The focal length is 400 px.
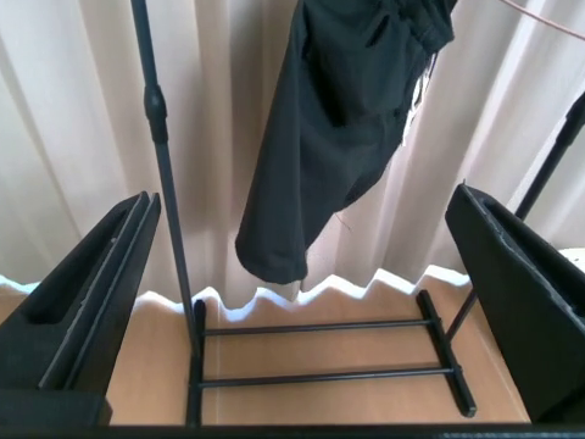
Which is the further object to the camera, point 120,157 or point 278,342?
point 278,342

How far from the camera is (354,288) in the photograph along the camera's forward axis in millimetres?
1444

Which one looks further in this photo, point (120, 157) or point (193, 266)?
point (193, 266)

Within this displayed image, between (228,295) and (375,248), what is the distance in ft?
1.663

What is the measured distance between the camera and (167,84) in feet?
2.801

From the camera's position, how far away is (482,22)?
0.875 meters

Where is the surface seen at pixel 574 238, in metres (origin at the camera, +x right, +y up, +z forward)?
(0.962, -0.065, 1.403)

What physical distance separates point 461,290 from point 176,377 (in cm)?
103.6

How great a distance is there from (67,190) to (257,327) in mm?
711

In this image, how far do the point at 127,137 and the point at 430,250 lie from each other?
38.83 inches

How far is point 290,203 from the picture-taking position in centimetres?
51.4

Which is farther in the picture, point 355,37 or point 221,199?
point 221,199

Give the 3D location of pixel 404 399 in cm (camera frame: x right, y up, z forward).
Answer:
(32.3, -52.3, 117.3)

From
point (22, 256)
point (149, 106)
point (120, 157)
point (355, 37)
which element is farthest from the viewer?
point (22, 256)

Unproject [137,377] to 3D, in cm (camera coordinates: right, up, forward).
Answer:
(-46.7, -47.4, 117.1)

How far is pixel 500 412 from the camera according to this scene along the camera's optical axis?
45.68 inches

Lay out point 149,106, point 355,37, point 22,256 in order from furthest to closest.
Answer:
point 22,256 > point 149,106 > point 355,37

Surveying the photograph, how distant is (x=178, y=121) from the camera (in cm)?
92.1

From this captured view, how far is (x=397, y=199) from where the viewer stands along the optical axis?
4.112 feet

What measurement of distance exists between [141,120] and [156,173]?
0.155 meters

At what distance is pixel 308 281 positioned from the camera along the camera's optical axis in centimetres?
137.1

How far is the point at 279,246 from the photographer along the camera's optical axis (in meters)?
0.535

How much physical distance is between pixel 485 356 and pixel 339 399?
0.501 meters
